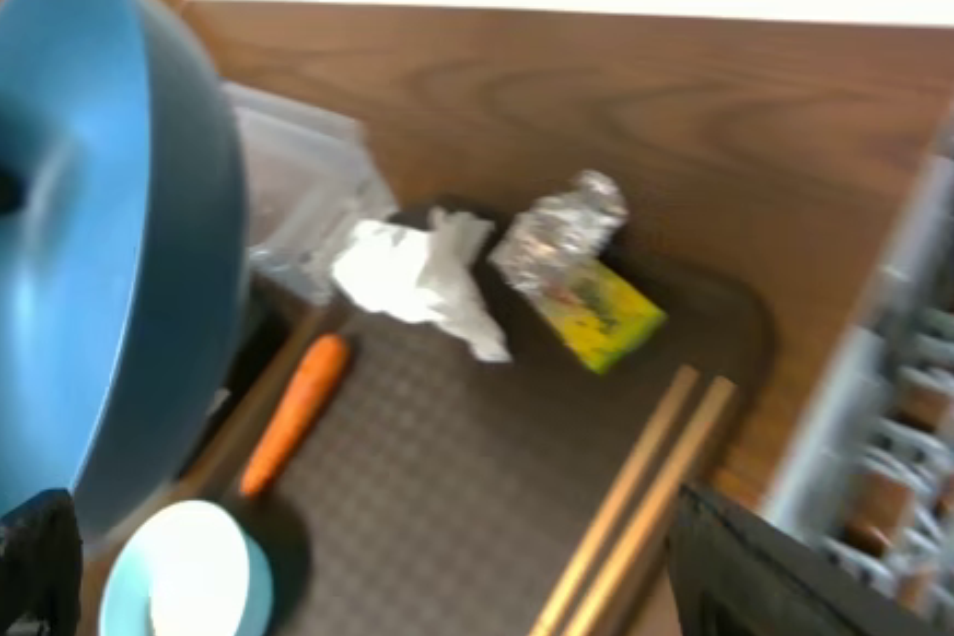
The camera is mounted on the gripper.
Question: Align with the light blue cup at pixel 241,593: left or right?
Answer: left

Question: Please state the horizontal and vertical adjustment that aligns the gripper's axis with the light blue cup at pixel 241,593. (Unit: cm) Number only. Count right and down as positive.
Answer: -8.8, 27.7

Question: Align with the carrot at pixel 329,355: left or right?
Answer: left

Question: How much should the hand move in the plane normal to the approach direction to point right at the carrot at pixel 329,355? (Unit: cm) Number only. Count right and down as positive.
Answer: -4.2, 19.3

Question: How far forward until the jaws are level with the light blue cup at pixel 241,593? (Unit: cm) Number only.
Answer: 24.2

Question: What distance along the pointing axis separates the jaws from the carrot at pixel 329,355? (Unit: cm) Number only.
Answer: 38.6

